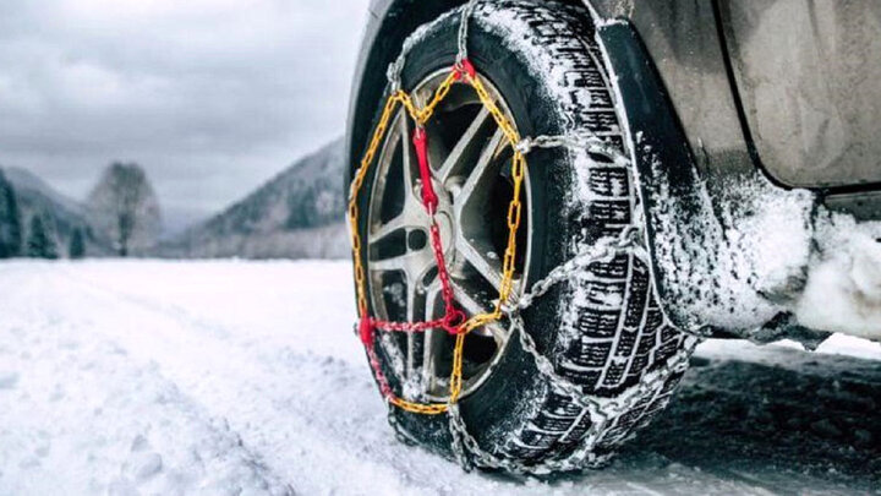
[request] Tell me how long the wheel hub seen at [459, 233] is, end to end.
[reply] 17.3 inches
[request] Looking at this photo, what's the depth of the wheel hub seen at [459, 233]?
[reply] 41.2 inches
